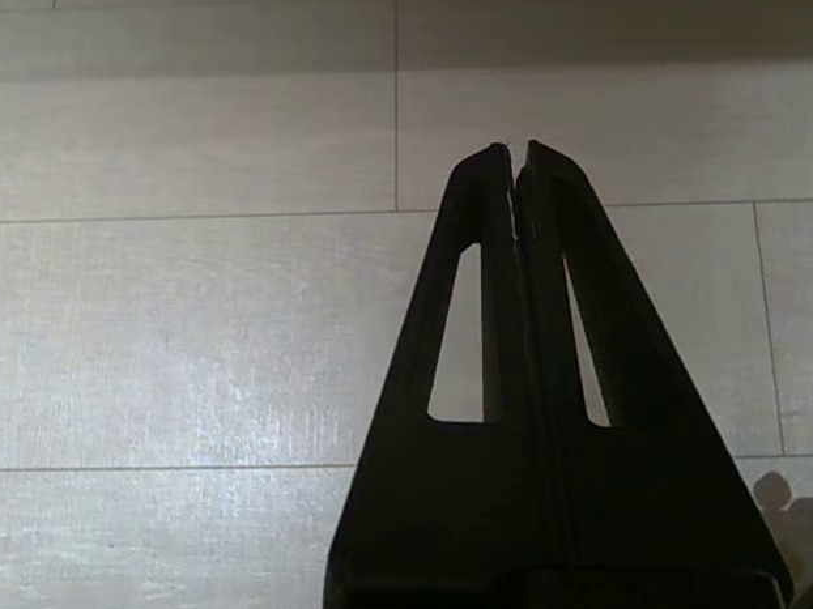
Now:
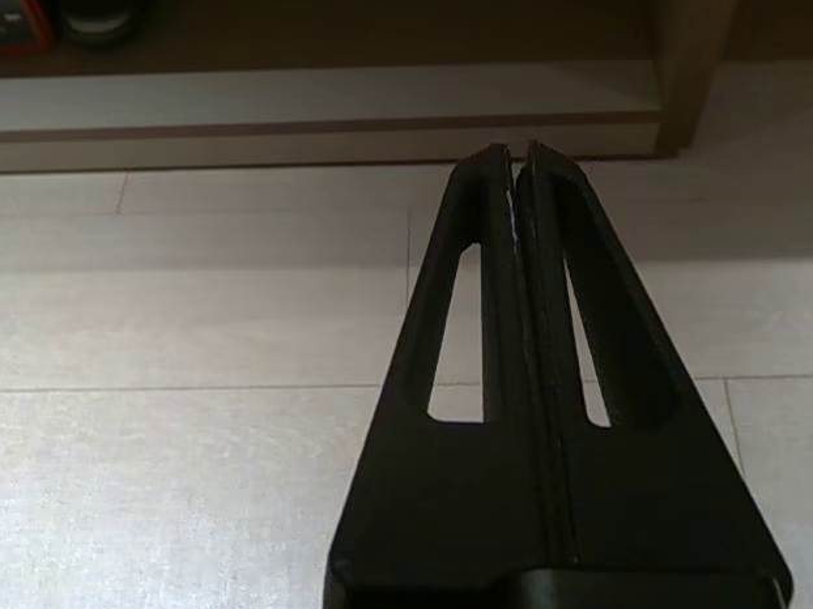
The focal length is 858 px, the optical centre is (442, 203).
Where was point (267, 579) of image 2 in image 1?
[256, 423]
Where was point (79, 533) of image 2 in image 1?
[53, 378]
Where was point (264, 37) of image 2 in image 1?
out of view
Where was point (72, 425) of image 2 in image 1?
[32, 261]
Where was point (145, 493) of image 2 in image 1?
[120, 334]
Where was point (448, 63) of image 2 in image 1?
out of view
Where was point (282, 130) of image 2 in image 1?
out of view
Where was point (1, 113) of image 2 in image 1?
out of view
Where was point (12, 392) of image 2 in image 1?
out of view
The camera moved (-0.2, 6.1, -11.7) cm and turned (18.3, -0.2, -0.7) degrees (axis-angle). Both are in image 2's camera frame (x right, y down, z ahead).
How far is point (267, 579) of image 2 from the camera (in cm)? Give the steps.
In image 1: (256, 423)
Lens distortion: small
With the camera's turn undone = (256, 423) rotated by (-18.3, 0.2, 0.7) degrees = (227, 750)
Shift in y = 750 - 579 = 171 px
Pixels from centre = 750 - 203 = 547 px
Depth = (focal length × move down - pixels from centre × move ahead) / shift = (858 × 6.1 - 547 × (-11.7)) / 171 = (5233.8 - (-6399.9)) / 171 = 11633.7 / 171 = 68.0 cm
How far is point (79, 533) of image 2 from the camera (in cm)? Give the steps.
In image 1: (53, 378)
Lens distortion: small
With the camera's turn undone = (53, 378) rotated by (-18.3, 0.2, 0.7) degrees = (3, 689)
Shift in y = 689 - 533 = 156 px
Pixels from centre = 689 - 203 = 486 px
Depth = (focal length × move down - pixels from centre × move ahead) / shift = (858 × 6.1 - 486 × (-11.7)) / 156 = (5233.8 - (-5686.2)) / 156 = 10920 / 156 = 70.0 cm
